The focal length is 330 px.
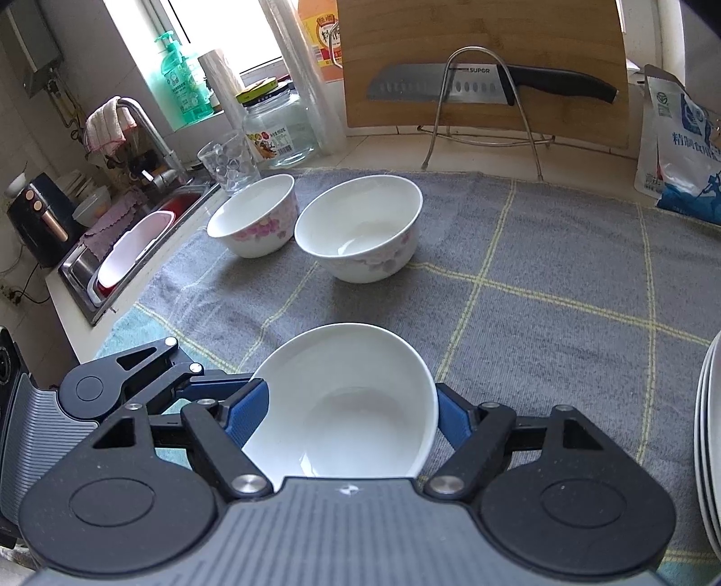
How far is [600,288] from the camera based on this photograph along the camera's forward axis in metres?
0.209

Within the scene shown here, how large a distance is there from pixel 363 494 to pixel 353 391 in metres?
0.113

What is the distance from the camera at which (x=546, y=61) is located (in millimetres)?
231

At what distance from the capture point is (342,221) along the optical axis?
31.5 centimetres

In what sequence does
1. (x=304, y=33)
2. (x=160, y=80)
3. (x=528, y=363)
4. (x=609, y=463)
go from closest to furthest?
(x=609, y=463)
(x=528, y=363)
(x=304, y=33)
(x=160, y=80)

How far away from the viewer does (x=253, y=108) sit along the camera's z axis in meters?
0.456

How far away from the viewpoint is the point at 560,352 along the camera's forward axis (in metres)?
0.193

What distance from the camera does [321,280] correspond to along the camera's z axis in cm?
31.1

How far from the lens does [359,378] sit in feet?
0.541

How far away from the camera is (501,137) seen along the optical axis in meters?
0.385

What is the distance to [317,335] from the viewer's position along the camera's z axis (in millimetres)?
166

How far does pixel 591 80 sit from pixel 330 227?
31.4cm

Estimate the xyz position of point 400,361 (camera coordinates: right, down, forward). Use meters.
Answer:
(0.023, 0.023, 0.145)

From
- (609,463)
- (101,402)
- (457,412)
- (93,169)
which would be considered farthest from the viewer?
(93,169)

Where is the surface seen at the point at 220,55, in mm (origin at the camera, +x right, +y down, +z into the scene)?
(-225, -444, 428)

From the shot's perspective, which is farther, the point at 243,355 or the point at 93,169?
the point at 93,169

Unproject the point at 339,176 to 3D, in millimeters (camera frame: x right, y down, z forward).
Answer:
(-13, -178, 423)

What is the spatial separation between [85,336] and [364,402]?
51.6 centimetres

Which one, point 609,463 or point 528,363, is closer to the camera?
point 609,463

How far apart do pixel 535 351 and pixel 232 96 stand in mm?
607

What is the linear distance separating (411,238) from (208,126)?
70.9cm

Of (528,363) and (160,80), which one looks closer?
(528,363)

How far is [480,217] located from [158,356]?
0.294m
